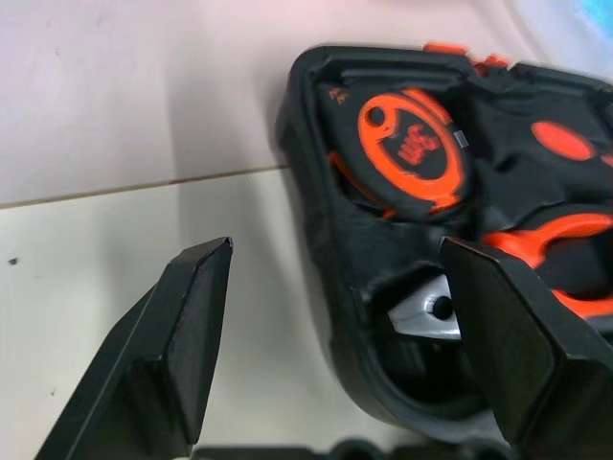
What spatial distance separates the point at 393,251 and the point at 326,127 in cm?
4.9

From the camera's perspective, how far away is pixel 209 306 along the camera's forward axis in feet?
0.260

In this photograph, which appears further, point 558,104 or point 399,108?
point 558,104

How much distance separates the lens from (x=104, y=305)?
113 millimetres

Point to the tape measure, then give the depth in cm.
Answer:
(411,144), 13.7 cm

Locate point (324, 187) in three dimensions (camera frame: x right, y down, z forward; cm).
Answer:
(0.6, -1.4, 12.0)

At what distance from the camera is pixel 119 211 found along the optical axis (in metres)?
0.127

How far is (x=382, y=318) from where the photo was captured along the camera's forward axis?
109mm

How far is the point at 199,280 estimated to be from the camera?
0.244 feet

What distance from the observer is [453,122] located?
6.35 inches

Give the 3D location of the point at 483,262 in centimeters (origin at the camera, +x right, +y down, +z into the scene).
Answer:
(3.8, 0.7, 8.0)

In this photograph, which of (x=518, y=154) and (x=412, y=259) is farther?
(x=518, y=154)

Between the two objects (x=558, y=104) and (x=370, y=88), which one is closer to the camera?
(x=370, y=88)

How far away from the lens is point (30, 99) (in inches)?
5.21

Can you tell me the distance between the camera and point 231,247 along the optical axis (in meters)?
0.102

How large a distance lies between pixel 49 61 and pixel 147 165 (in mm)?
58

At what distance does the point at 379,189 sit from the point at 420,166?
2.2 cm
